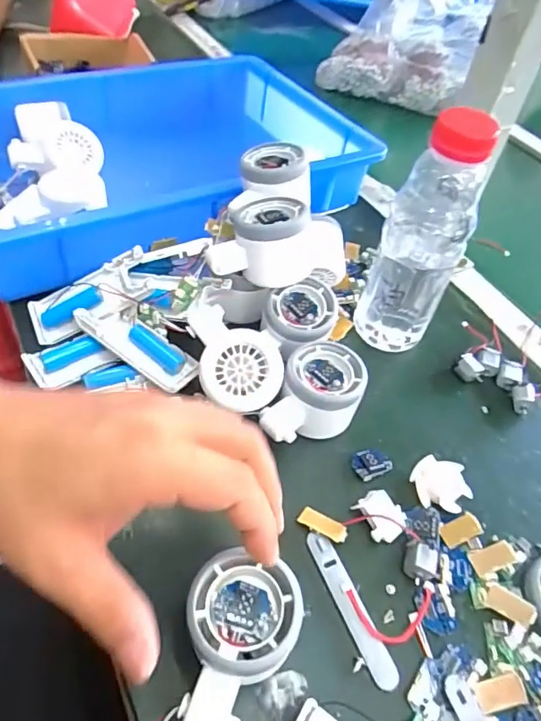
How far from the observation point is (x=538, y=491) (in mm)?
383

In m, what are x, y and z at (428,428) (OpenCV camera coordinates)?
(0.128, 0.055, 0.412)

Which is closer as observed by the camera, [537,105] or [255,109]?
[255,109]

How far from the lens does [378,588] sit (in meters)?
0.323

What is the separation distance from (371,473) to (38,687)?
0.313m

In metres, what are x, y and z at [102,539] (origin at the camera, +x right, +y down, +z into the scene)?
(-0.069, 0.074, 0.211)

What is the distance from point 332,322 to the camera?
0.403m

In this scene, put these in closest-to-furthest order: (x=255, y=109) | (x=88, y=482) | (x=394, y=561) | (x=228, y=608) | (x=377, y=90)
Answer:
1. (x=88, y=482)
2. (x=228, y=608)
3. (x=394, y=561)
4. (x=255, y=109)
5. (x=377, y=90)

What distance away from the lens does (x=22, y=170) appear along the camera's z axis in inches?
19.25

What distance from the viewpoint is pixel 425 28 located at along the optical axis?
2.669 ft

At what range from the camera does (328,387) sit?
365 mm

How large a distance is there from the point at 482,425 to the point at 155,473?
30.8 centimetres

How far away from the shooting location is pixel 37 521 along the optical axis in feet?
0.658

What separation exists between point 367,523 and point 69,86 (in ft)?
1.884

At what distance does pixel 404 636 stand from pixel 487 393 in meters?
0.220

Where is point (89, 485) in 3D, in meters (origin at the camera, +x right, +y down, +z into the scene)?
(-0.071, 0.049, 0.201)

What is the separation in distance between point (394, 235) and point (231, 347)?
6.55 inches

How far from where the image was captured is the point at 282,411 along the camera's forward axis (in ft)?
1.197

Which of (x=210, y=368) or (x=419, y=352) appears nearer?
(x=210, y=368)

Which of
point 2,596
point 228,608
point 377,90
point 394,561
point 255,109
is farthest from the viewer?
point 377,90

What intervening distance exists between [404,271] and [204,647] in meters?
0.291

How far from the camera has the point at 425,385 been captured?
1.451 ft

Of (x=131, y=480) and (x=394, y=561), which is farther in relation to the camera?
(x=394, y=561)
